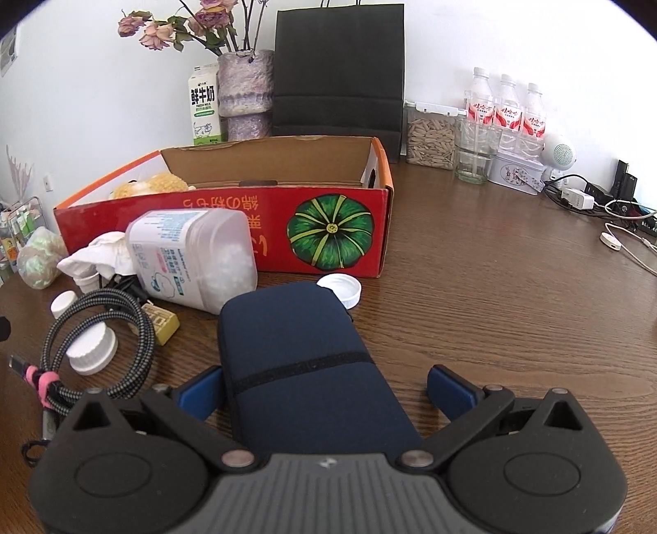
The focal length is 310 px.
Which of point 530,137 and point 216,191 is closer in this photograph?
point 216,191

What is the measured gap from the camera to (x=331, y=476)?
51 mm

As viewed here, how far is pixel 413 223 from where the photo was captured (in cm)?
31.7

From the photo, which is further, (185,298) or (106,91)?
(106,91)

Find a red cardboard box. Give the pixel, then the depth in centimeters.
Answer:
(271, 230), 21.3 centimeters

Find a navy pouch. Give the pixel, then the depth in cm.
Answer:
(300, 362), 12.0 cm

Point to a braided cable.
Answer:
(103, 329)

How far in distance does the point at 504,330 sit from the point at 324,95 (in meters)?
0.530

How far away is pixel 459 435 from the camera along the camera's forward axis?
0.209ft

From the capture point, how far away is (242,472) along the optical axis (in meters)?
0.052

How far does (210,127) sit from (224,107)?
0.080 metres

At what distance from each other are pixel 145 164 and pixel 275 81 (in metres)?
0.317

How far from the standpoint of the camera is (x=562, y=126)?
456 mm

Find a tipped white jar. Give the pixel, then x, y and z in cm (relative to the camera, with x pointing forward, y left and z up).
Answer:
(193, 259), at (16.6, 7.9, 2.2)

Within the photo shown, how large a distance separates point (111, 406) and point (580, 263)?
41.8cm

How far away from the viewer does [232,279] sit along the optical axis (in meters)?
0.184

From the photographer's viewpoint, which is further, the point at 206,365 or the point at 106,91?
the point at 106,91

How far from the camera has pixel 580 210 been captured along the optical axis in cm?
42.1

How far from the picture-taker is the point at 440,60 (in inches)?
18.47

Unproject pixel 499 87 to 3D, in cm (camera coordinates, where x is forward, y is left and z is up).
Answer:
(44.4, -35.0, 43.0)

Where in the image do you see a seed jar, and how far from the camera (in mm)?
(431, 140), 500 mm

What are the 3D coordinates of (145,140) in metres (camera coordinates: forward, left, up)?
(0.748, 0.581, 0.495)
